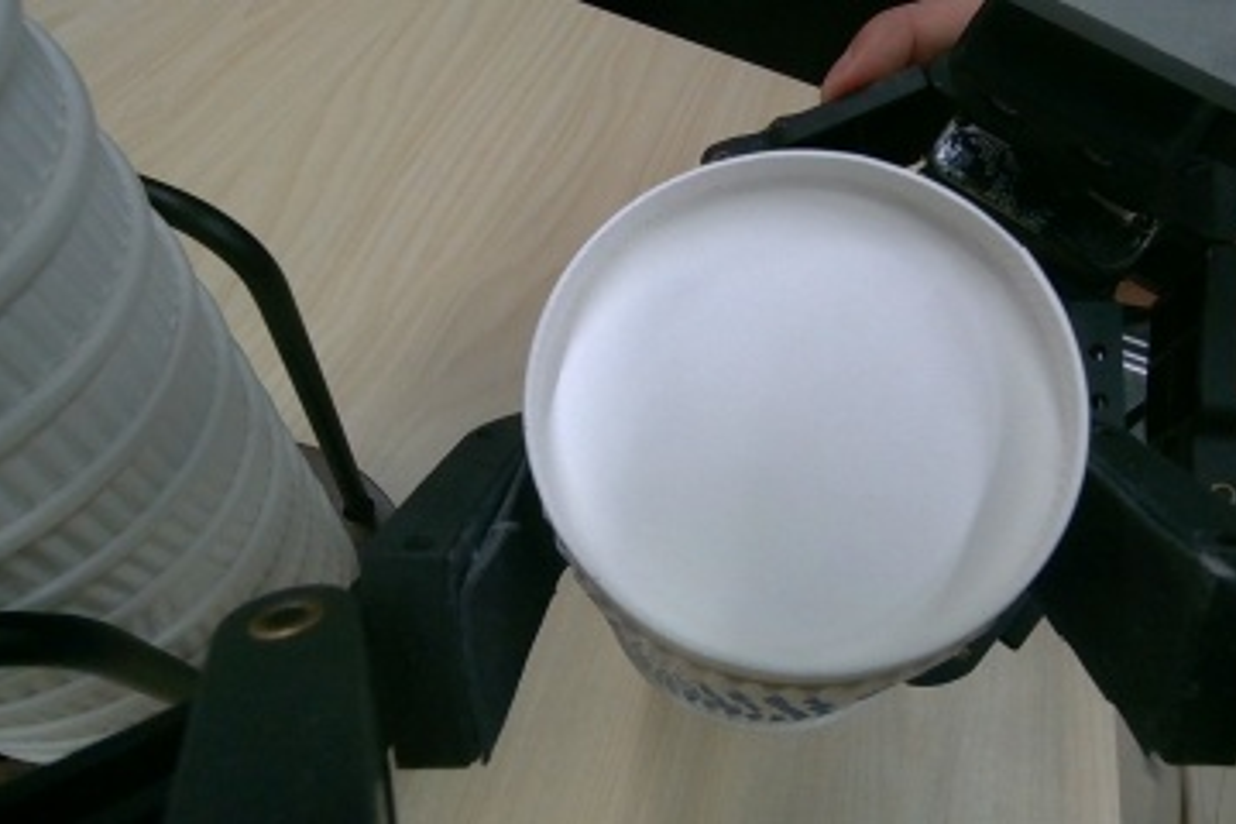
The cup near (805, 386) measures 0.052 m across.
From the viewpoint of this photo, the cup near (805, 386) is 0.080 m away.
